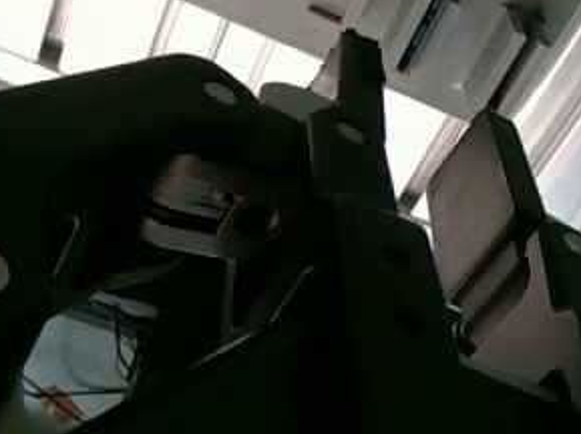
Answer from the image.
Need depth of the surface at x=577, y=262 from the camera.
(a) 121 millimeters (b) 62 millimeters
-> (a) 121 millimeters
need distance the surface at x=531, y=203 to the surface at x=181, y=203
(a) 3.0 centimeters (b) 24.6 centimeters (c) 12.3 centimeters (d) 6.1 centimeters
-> (d) 6.1 centimeters
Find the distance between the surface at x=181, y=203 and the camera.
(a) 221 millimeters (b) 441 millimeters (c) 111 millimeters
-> (c) 111 millimeters
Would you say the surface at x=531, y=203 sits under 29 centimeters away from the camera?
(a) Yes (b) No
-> (a) Yes
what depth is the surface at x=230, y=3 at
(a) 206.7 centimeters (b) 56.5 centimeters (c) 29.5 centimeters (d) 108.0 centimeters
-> (c) 29.5 centimeters
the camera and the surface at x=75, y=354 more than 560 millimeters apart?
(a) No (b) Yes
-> (b) Yes
